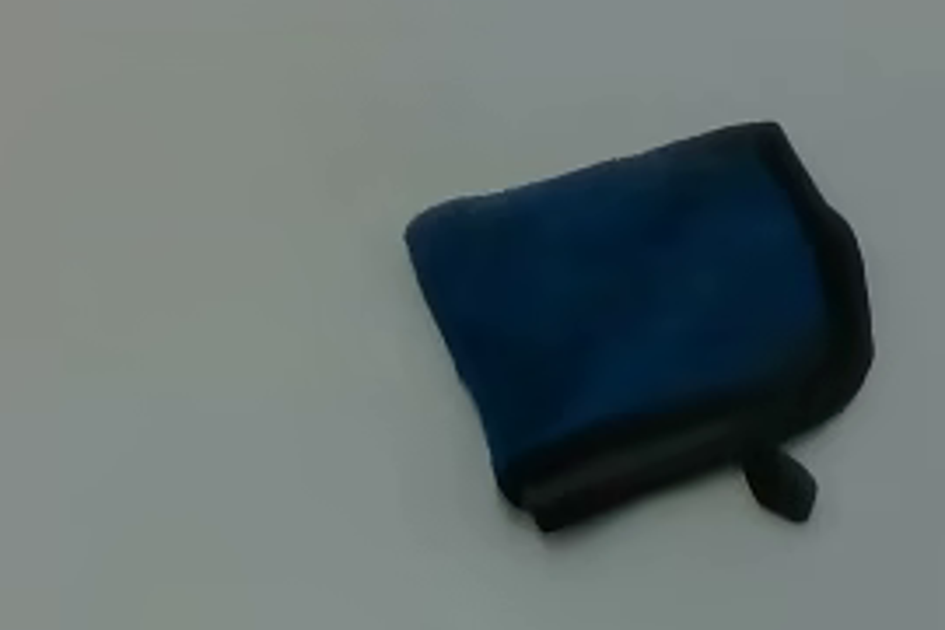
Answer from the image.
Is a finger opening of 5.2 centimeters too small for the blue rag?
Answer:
Yes
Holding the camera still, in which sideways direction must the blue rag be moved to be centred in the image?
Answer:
Left
